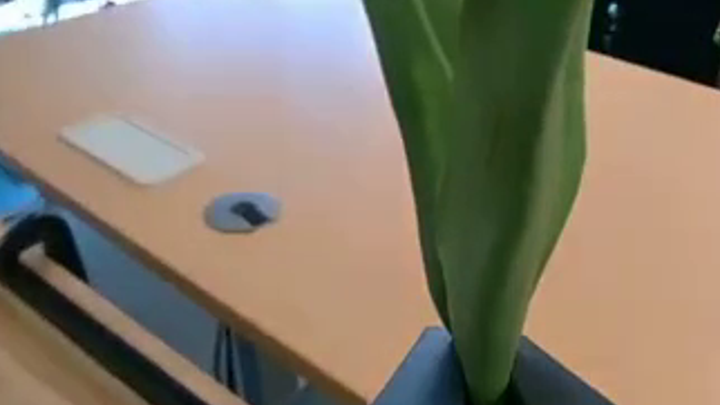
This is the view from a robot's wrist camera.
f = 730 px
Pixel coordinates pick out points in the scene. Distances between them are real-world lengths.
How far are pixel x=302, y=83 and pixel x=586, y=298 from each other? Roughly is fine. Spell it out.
Five hundred thirty-nine millimetres

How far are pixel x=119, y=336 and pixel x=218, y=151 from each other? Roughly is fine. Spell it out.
Three hundred twenty-nine millimetres

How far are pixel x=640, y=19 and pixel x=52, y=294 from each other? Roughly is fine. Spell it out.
Two thousand five hundred millimetres

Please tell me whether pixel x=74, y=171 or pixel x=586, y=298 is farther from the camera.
Pixel x=74, y=171

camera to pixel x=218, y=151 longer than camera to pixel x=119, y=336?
Yes

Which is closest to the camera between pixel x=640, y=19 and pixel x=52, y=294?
Pixel x=52, y=294

